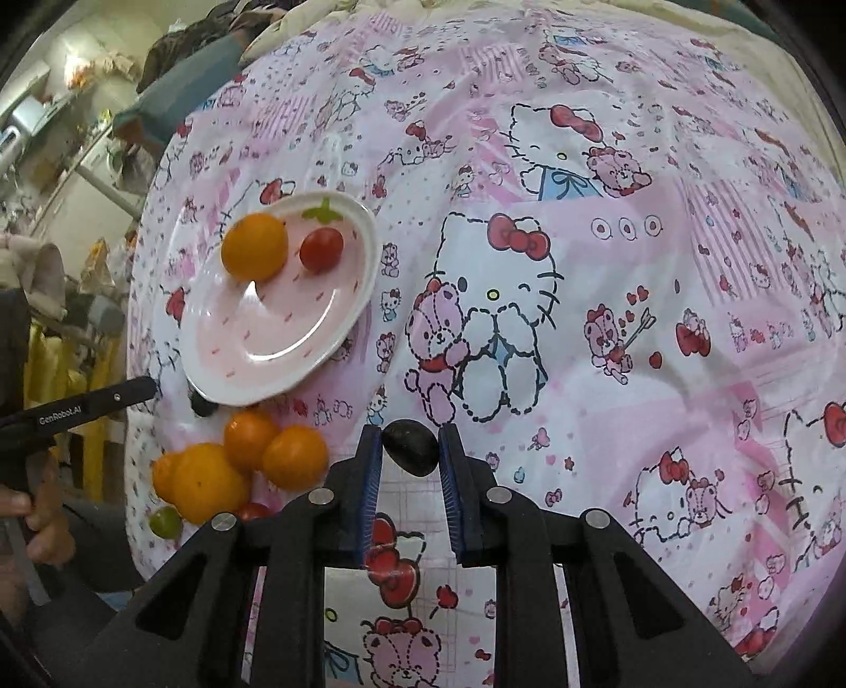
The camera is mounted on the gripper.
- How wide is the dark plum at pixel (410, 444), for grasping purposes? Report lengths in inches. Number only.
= 1.0
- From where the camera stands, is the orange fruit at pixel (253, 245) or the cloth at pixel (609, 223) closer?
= cloth
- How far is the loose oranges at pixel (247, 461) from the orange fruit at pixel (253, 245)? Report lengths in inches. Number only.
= 6.6
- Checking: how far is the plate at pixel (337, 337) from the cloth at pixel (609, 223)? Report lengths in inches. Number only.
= 7.8
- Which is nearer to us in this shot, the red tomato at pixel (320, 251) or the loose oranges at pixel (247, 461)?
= loose oranges
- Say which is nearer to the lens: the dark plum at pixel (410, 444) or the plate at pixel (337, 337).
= dark plum
